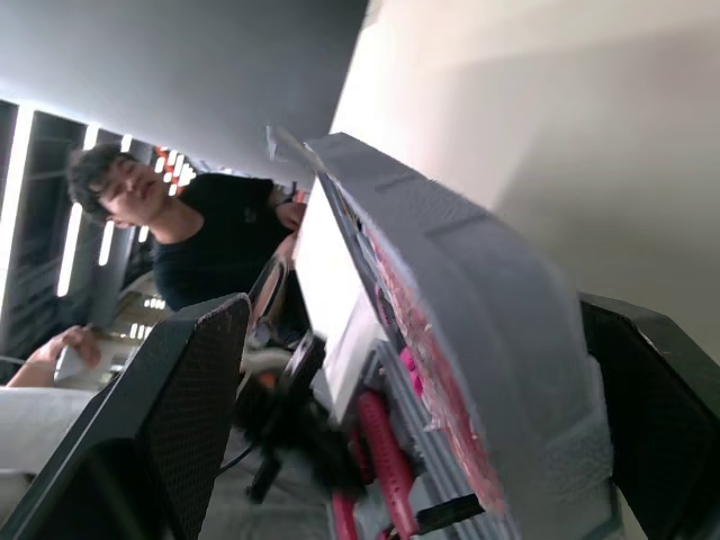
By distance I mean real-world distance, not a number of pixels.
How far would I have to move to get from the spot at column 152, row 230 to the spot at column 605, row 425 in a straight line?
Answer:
114.9 centimetres
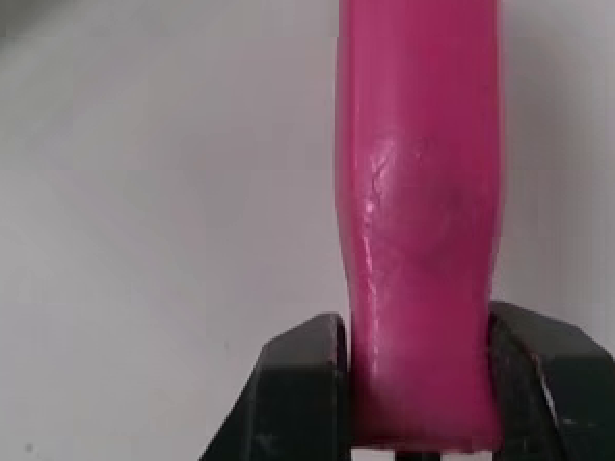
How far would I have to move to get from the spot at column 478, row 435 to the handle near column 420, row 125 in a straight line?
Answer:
3.4 centimetres
